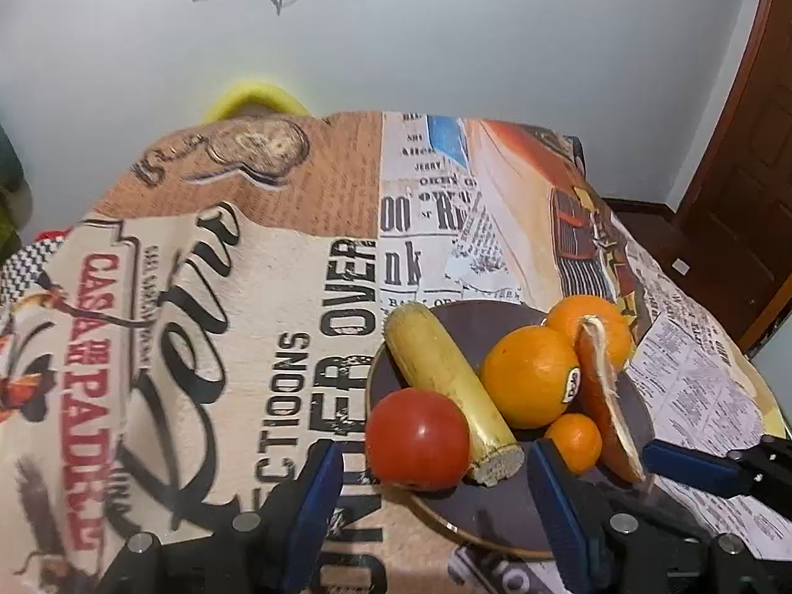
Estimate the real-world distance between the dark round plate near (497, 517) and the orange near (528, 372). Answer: The actual distance between the dark round plate near (497, 517) and the orange near (528, 372) is close to 0.079 m.
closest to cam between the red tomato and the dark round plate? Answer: Weighing the red tomato against the dark round plate for camera distance, the nearer is the red tomato.
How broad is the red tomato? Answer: The estimated width of the red tomato is 0.045 m.
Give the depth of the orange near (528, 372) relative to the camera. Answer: In camera coordinates, the orange near (528, 372) has a depth of 0.204 m.
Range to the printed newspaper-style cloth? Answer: Seen from the camera, the printed newspaper-style cloth lies at a depth of 0.232 m.
